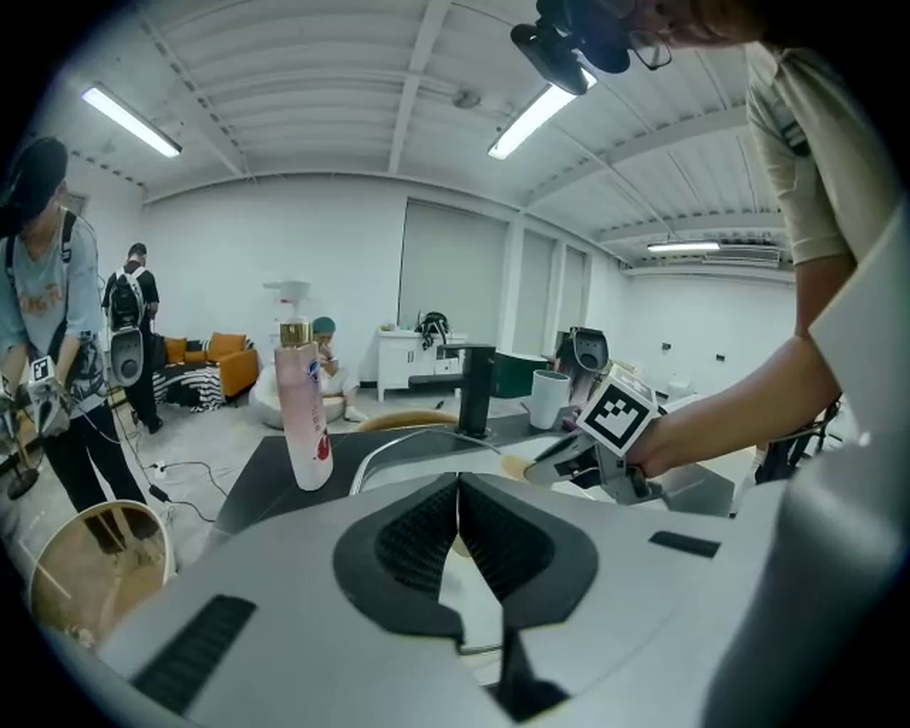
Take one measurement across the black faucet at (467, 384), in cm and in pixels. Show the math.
True size ≈ 17.3 cm
Edges: (467, 344), (467, 434)
Size in pixels = 434 − 344 = 90 px
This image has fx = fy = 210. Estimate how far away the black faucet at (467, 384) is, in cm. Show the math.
Distance = focal length × true size ÷ size in pixels = 210 × 17.3 ÷ 90 = 40.4 cm
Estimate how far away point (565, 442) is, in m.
0.273
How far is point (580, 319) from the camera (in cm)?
376.0
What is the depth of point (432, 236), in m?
2.667
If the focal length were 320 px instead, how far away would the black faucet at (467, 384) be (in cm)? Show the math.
Distance = focal length × true size ÷ size in pixels = 320 × 17.3 ÷ 90 = 61.5 cm
